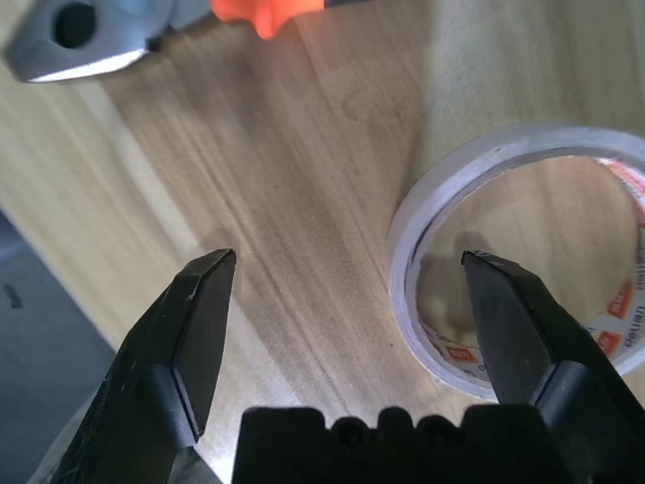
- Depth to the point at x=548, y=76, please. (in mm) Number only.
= 104
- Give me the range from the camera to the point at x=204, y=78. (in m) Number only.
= 0.109
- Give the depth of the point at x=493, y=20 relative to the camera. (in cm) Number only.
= 10.0
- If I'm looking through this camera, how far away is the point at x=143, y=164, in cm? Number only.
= 11.9
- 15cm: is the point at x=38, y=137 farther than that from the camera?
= nope
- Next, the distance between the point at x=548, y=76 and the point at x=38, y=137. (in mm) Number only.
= 144
